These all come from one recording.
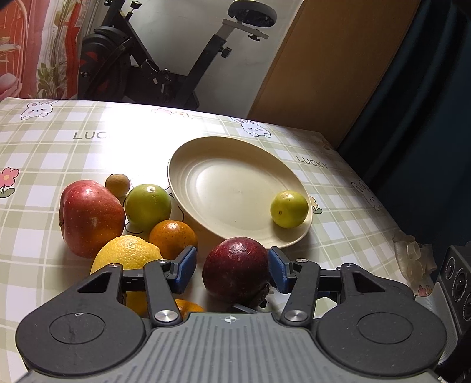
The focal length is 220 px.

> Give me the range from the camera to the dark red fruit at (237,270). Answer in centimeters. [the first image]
Approx. 14.3 centimetres.
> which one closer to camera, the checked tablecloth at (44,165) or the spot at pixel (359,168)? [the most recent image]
The checked tablecloth at (44,165).
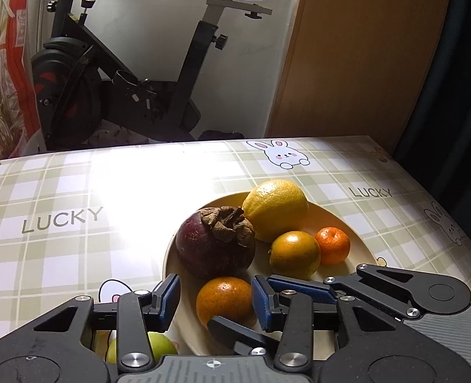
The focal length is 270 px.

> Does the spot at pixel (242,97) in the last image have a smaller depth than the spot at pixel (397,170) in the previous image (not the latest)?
No.
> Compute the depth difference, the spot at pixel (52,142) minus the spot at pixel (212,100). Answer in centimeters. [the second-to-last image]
Approx. -104.9 centimetres.
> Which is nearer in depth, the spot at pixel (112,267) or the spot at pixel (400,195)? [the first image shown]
The spot at pixel (112,267).
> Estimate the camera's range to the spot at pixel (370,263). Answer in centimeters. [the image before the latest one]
Approx. 29.5 centimetres.
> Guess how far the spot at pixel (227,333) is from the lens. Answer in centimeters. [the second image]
Approx. 13.2 centimetres.
